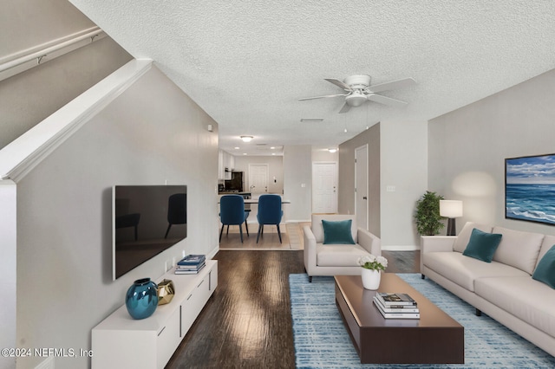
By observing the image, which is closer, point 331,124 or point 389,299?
point 389,299

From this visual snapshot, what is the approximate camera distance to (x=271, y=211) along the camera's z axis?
19.3 feet

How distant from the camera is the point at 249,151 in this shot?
33.2 ft

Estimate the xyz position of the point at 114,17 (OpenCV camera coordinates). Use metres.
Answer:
(-1.15, -1.18, 1.88)

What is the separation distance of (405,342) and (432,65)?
8.30 feet

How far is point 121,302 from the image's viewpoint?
2076mm

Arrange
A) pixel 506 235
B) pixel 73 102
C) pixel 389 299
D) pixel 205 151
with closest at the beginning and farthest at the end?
pixel 73 102, pixel 389 299, pixel 506 235, pixel 205 151

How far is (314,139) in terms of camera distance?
7488 millimetres

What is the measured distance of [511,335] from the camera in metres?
2.29

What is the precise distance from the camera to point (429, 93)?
3.52 metres

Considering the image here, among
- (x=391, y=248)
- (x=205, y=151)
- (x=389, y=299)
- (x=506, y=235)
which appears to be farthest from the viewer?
(x=391, y=248)

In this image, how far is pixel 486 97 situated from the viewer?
12.1 ft

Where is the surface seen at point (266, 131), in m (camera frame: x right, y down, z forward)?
(-0.25, -1.23, 6.12)

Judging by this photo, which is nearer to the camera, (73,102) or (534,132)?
(73,102)

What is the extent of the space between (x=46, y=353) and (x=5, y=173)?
95cm

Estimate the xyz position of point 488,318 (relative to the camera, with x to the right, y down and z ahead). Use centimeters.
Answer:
(205, 130, 259)

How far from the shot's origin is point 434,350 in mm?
1812

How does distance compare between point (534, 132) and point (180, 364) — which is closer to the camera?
point (180, 364)

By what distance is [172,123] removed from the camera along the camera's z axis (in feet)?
9.93

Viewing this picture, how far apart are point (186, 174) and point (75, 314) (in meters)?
2.08

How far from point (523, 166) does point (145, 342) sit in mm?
4151

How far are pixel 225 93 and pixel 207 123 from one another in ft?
3.75

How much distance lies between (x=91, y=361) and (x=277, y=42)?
265 cm
